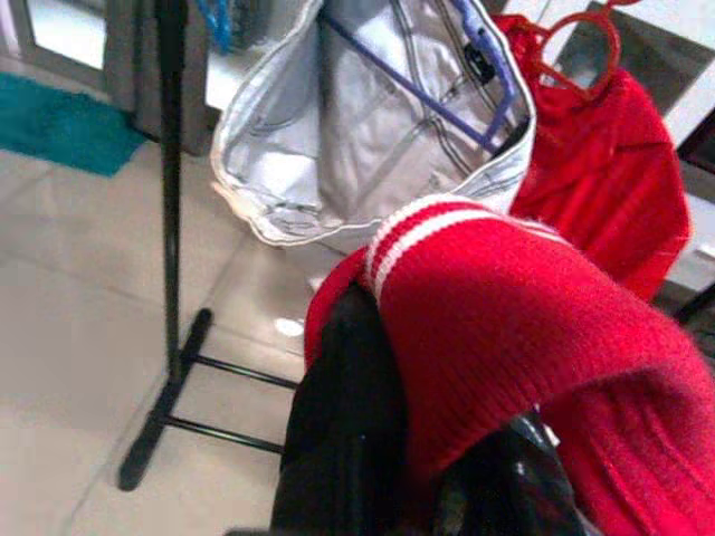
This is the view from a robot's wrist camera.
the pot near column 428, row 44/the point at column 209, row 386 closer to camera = No pot in this image
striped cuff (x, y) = column 446, row 225
